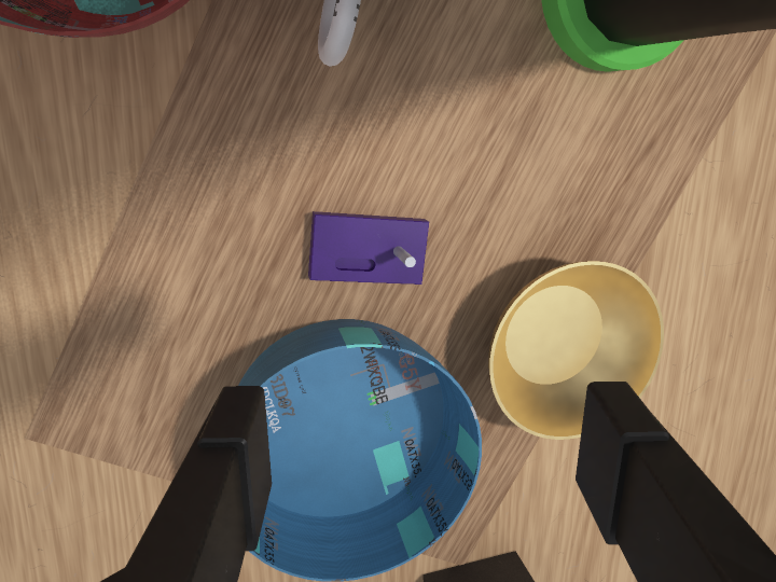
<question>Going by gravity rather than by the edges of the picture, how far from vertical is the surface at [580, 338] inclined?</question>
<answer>90 deg.</answer>
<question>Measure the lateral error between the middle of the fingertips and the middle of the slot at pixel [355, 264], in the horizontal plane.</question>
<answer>32 mm.</answer>
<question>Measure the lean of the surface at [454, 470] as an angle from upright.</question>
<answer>4 deg.</answer>
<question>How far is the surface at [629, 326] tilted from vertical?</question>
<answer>39 deg.</answer>
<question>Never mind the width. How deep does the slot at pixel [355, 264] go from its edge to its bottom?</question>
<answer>4 mm.</answer>
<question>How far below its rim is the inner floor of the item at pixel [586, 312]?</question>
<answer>30 mm.</answer>
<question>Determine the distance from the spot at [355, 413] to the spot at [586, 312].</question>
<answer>157 mm.</answer>
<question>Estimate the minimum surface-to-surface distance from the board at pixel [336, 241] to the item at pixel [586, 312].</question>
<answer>48 mm.</answer>
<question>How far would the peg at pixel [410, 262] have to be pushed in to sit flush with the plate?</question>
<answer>26 mm.</answer>
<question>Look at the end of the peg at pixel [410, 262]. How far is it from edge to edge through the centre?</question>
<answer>6 mm.</answer>
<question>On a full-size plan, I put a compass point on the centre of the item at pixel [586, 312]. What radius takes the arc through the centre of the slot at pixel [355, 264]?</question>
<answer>137 mm.</answer>
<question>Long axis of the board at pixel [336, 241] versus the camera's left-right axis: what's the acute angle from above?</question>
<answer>6 deg.</answer>
